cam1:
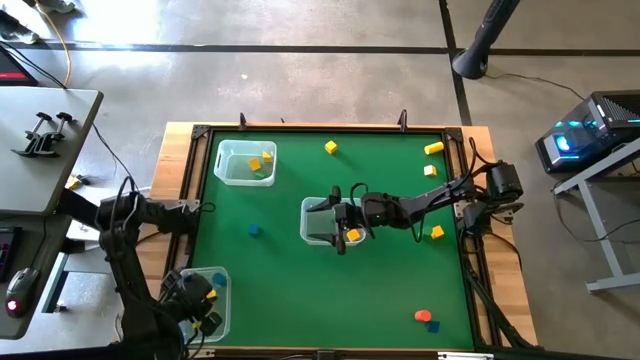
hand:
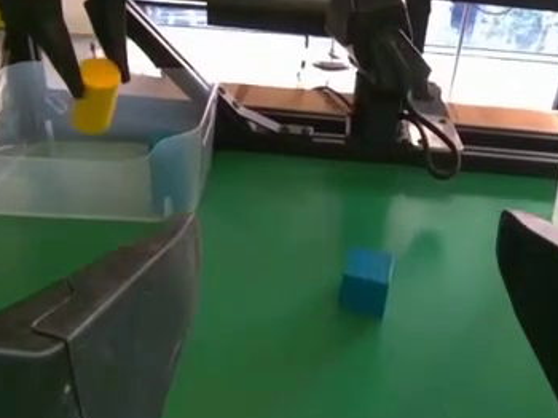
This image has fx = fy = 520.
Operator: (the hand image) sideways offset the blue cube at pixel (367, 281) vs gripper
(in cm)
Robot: 2.6 cm right.
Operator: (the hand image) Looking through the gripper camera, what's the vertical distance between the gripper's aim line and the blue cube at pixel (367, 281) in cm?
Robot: 13.9 cm down.
